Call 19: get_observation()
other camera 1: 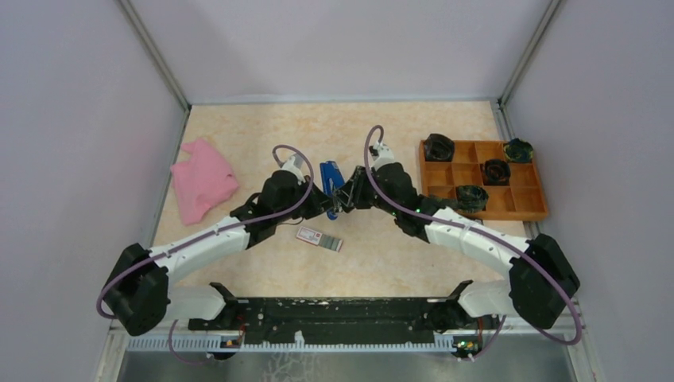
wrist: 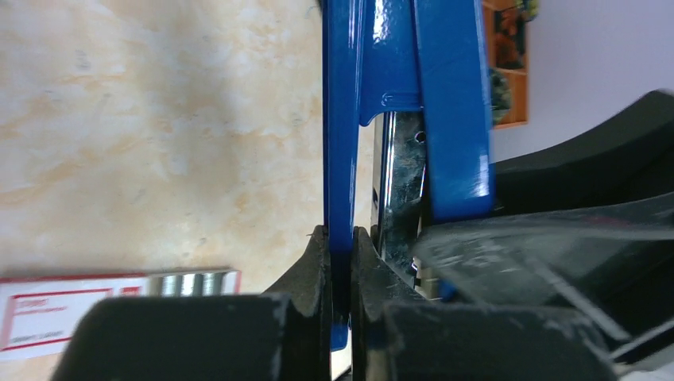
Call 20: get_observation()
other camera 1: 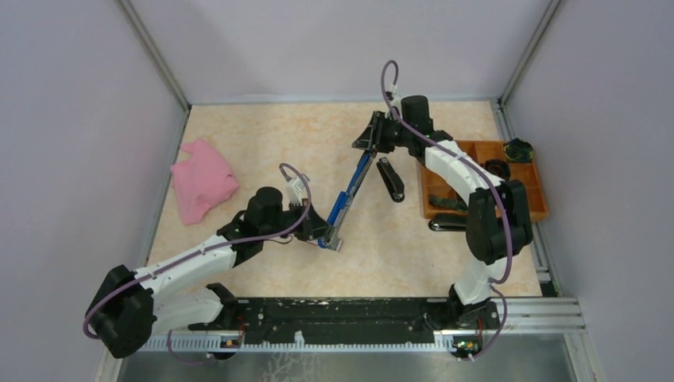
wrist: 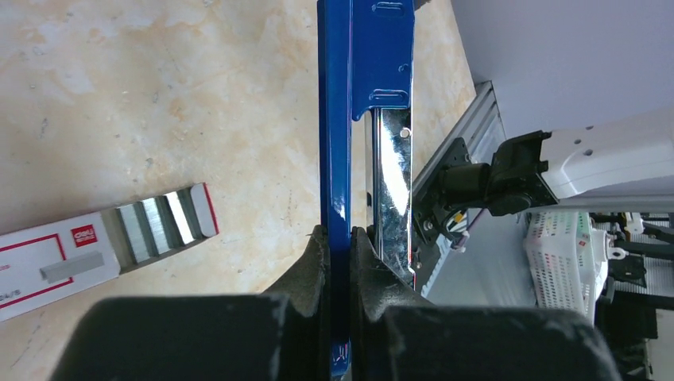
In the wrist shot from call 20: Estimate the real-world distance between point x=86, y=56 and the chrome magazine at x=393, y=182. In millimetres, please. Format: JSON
{"result_mm": 197}

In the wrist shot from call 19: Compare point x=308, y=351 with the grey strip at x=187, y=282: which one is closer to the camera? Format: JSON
{"result": "point x=308, y=351"}

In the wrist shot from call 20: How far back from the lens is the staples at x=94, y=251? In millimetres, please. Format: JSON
{"result_mm": 183}

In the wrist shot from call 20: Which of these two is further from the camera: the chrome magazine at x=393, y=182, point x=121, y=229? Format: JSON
{"result": "point x=121, y=229"}

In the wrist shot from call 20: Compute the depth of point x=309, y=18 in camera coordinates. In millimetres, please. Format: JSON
{"result_mm": 328}

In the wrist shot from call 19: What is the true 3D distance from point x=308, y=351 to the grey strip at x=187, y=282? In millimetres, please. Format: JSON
{"result_mm": 217}

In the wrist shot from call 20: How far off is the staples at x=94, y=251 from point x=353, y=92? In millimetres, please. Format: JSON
{"result_mm": 173}

